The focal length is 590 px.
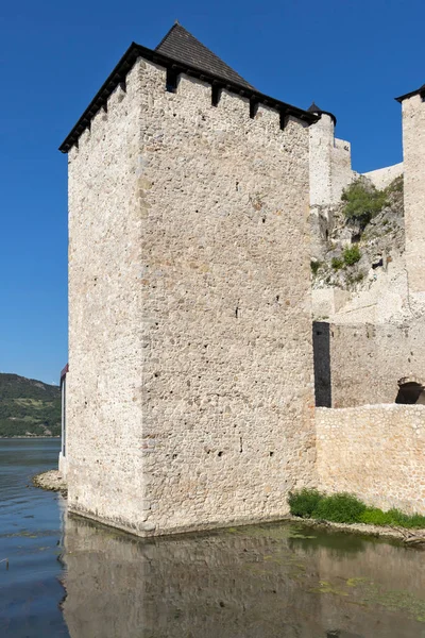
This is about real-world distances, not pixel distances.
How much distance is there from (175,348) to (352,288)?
53.2 feet

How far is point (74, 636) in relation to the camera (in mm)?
6016

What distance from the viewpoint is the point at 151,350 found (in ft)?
34.8

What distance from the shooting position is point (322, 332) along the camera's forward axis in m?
16.7

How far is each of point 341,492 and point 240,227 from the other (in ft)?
18.9

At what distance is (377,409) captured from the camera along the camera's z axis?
1125 centimetres

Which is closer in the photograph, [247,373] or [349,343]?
[247,373]

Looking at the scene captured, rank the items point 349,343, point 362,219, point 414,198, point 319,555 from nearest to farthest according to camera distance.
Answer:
point 319,555 → point 349,343 → point 414,198 → point 362,219

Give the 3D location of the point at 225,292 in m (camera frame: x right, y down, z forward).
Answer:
(0.26, -0.52, 11.75)

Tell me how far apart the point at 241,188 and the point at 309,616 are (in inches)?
331

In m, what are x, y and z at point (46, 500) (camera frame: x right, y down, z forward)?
(-4.61, 5.03, 16.34)

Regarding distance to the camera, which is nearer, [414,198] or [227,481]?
[227,481]

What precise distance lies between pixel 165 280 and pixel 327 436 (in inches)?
189

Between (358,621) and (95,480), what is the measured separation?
7076mm

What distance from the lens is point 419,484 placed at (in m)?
10.4

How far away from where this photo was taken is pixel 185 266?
11.3 metres

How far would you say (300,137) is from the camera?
13.6m

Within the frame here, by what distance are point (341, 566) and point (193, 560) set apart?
2.16 m

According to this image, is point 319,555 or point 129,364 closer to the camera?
point 319,555

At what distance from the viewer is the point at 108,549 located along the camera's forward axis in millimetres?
9656

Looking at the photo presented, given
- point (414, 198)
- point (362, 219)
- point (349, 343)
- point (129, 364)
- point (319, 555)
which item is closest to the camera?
point (319, 555)

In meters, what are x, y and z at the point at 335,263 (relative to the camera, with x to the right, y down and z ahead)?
(5.83, -2.65, 27.97)

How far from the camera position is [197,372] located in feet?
36.4
